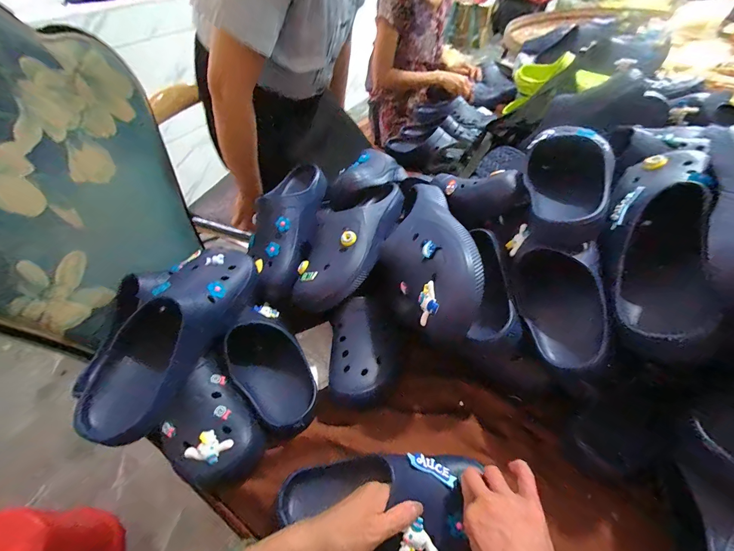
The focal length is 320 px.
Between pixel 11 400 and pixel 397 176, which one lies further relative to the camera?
pixel 11 400

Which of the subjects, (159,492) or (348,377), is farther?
(159,492)

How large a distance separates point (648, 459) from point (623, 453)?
0.024 m

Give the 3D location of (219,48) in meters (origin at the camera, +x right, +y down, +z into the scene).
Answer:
(-0.256, -0.396, 0.564)

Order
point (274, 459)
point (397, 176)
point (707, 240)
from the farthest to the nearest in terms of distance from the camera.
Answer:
point (397, 176) > point (274, 459) > point (707, 240)

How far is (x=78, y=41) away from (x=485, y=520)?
0.784 m

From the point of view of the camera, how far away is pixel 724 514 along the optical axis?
0.336 meters

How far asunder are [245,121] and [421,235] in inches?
19.51

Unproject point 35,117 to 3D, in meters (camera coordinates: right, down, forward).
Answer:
(-0.402, -0.192, 0.393)

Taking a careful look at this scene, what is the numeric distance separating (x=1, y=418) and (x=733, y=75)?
2.767 m

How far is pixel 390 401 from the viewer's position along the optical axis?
506mm

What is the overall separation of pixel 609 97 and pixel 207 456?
0.973 meters

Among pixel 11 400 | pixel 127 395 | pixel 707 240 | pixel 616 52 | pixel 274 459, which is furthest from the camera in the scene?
pixel 11 400

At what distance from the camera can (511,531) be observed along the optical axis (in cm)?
28.7

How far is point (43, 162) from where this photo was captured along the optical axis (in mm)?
417

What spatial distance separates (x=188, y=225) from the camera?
0.746m

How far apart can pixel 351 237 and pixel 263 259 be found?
0.164 meters

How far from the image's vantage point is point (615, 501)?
40.4 cm

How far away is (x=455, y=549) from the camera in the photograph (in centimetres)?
37.9

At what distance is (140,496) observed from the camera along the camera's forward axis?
0.967 m

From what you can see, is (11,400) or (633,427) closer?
(633,427)

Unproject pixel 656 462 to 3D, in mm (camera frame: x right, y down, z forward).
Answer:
(357, 229, 399)

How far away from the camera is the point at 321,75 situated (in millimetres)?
774
